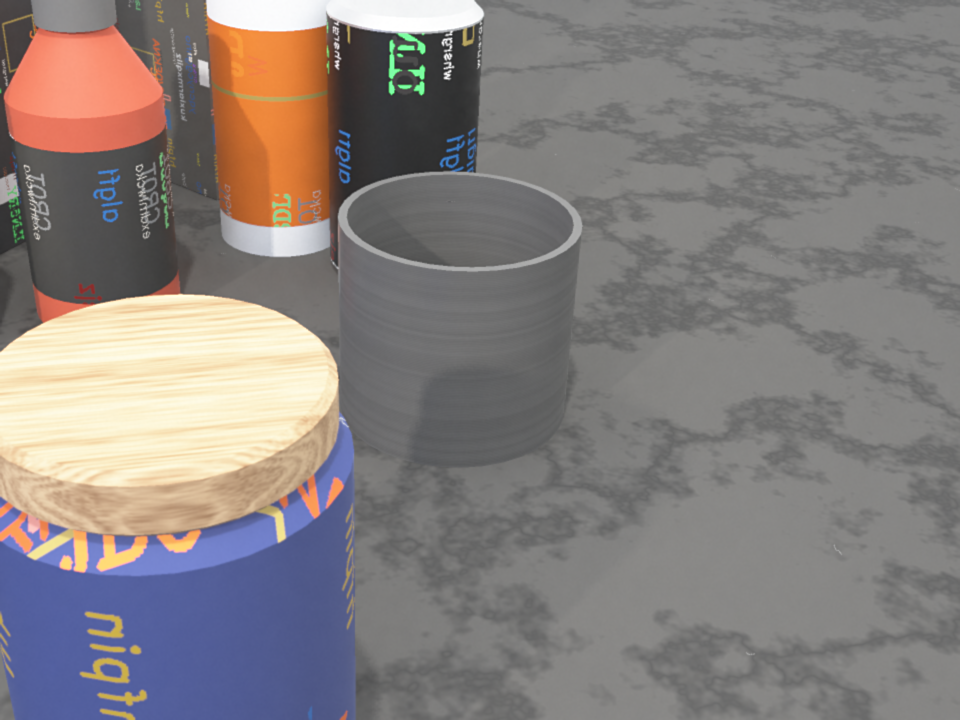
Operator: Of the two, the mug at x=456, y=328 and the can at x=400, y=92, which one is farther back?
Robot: the can
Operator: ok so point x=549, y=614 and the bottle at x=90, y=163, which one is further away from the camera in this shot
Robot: the bottle at x=90, y=163
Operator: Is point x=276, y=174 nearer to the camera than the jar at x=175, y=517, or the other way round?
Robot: the jar at x=175, y=517
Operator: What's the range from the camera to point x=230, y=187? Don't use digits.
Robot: fifty-six centimetres
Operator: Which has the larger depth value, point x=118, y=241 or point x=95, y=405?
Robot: point x=118, y=241
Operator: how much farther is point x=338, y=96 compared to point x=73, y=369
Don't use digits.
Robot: twenty-six centimetres
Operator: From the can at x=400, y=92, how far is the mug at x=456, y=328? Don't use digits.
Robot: fourteen centimetres
